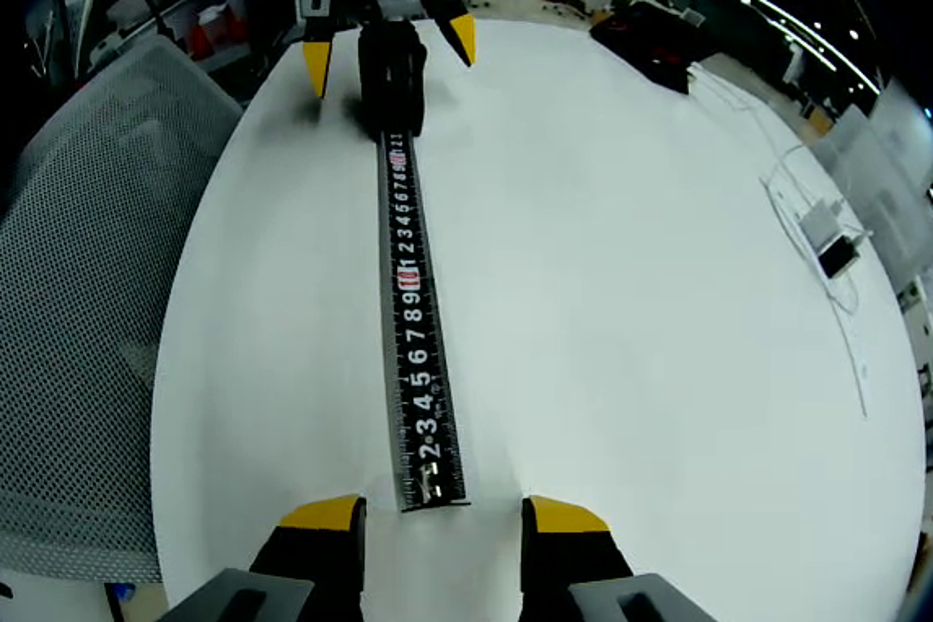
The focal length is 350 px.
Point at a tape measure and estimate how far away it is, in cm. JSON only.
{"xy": [430, 479], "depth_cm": 12.3}
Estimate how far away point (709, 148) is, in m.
0.240
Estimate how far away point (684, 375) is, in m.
0.150
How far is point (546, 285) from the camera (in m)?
0.171
